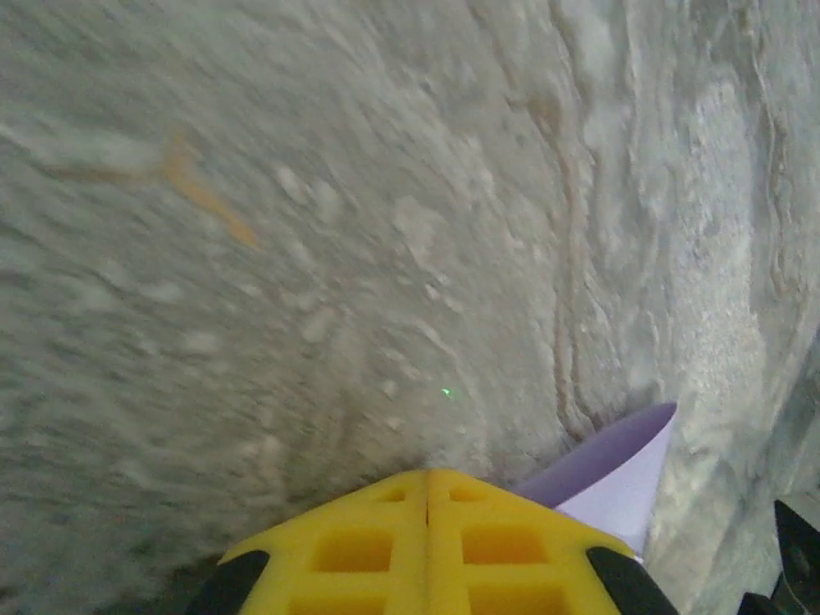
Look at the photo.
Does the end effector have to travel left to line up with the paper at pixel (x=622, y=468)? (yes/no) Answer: No
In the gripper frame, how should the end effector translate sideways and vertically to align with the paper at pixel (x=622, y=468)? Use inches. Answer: 2.0 inches to the right and 0.9 inches down
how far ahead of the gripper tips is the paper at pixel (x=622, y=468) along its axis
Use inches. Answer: Around 1.2 inches
